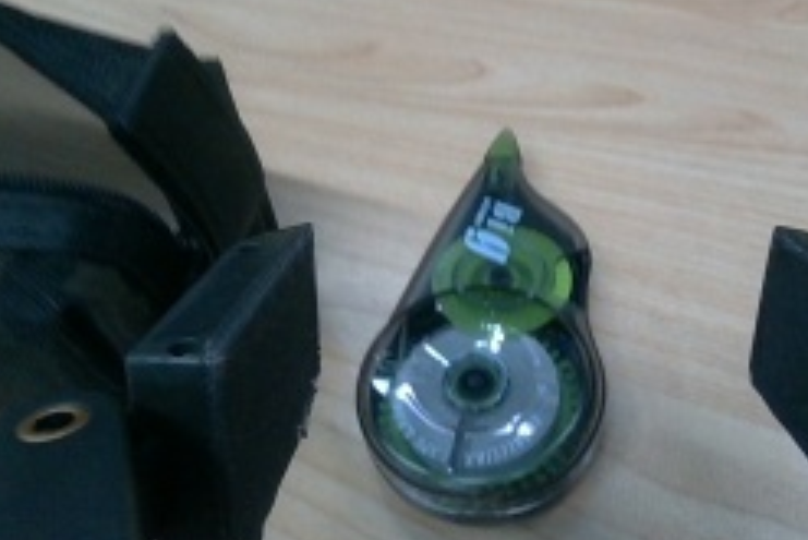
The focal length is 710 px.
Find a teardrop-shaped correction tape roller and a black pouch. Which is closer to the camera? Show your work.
Teardrop-shaped correction tape roller: pixel (479, 384), depth: about 13.9 cm
Black pouch: pixel (21, 181), depth: about 11.0 cm
Depths: 11.0 < 13.9
Closer: black pouch
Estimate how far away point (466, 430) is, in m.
0.134
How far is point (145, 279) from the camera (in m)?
0.104
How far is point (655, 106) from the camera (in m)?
0.211
